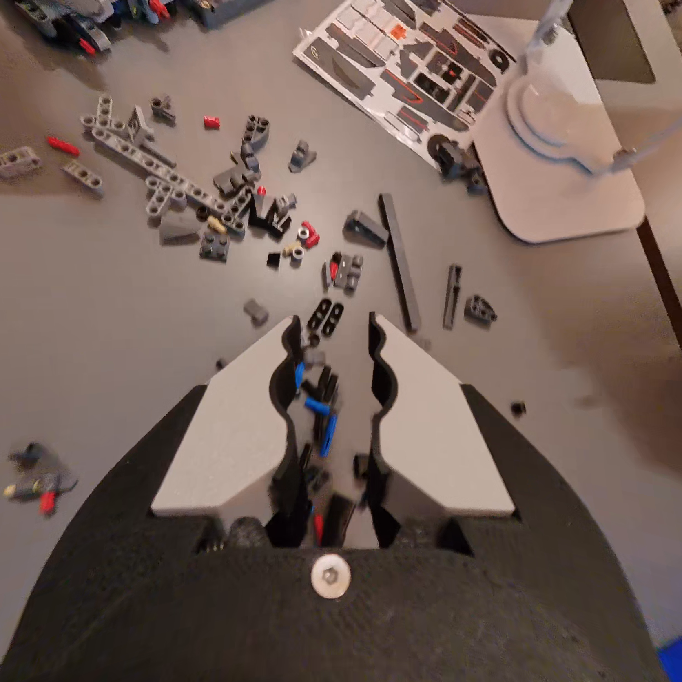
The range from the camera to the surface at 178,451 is 0.072 m.
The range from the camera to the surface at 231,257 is 0.209 m.
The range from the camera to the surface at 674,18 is 1.949 m.
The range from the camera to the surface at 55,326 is 0.174 m.
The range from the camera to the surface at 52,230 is 0.185 m.
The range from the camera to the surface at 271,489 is 0.068 m.
